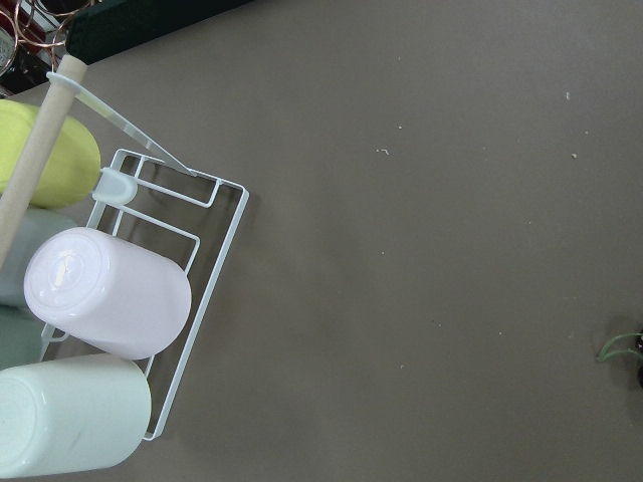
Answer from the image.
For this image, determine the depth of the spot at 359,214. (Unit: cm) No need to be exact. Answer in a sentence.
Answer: From the viewpoint of this photo, the spot at 359,214 is 41 centimeters away.
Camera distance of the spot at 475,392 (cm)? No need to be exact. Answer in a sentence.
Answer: From the lens, the spot at 475,392 is about 37 centimeters away.
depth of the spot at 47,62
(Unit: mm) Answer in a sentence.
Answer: The camera is separated from the spot at 47,62 by 522 millimeters.
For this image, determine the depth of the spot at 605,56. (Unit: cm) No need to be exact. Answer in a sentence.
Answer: In camera coordinates, the spot at 605,56 has a depth of 41 centimeters.
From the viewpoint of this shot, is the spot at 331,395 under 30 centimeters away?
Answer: no
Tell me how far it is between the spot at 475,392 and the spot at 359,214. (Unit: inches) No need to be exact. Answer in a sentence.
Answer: The straight-line distance between the spot at 475,392 and the spot at 359,214 is 7 inches.
